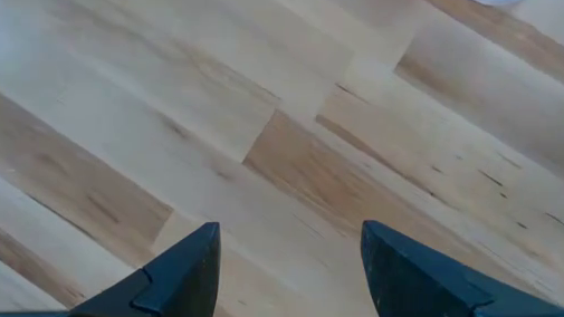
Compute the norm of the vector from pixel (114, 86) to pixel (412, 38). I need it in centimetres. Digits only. 17.6
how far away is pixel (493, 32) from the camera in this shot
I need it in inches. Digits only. 8.4
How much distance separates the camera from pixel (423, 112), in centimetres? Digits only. 21.2
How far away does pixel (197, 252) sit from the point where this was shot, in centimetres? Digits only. 8.1
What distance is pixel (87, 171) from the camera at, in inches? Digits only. 8.3
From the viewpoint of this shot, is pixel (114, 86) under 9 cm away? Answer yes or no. no
